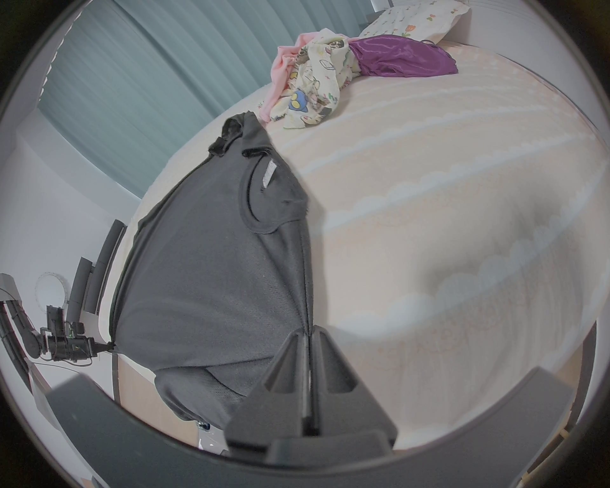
- farther object (the spot at pixel (309, 218) | the spot at pixel (253, 335)): The spot at pixel (309, 218)
- farther object (the spot at pixel (369, 193) | the spot at pixel (404, 117)): The spot at pixel (404, 117)
- farther object (the spot at pixel (349, 209) | the spot at pixel (157, 295)): The spot at pixel (157, 295)
- the spot at pixel (258, 312) distance to camera: 11 cm
